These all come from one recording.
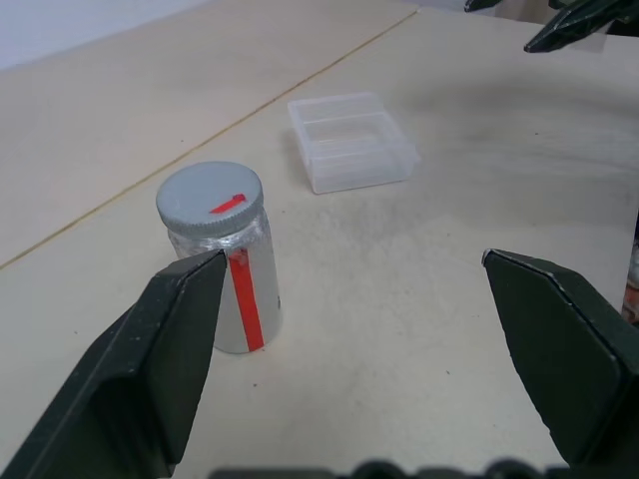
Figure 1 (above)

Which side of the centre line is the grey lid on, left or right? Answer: left
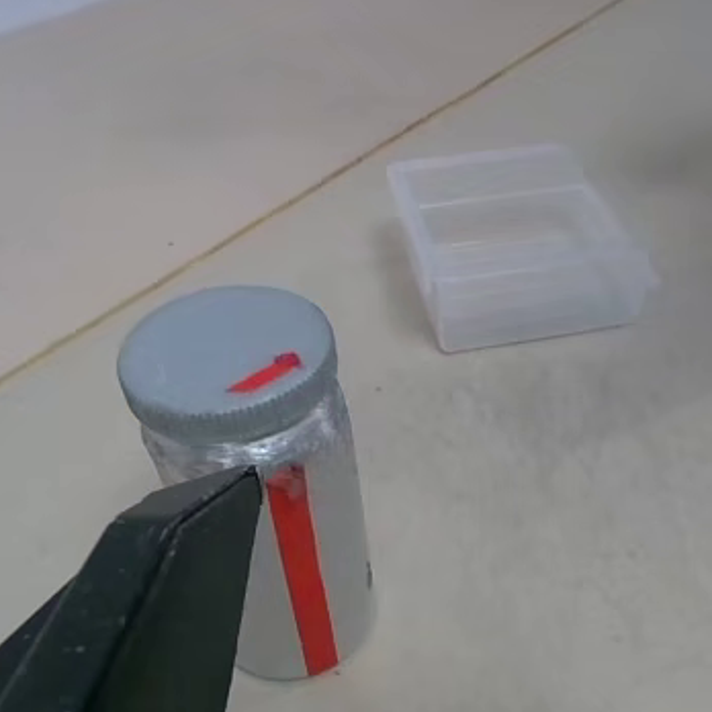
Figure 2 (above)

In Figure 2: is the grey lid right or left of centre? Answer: left
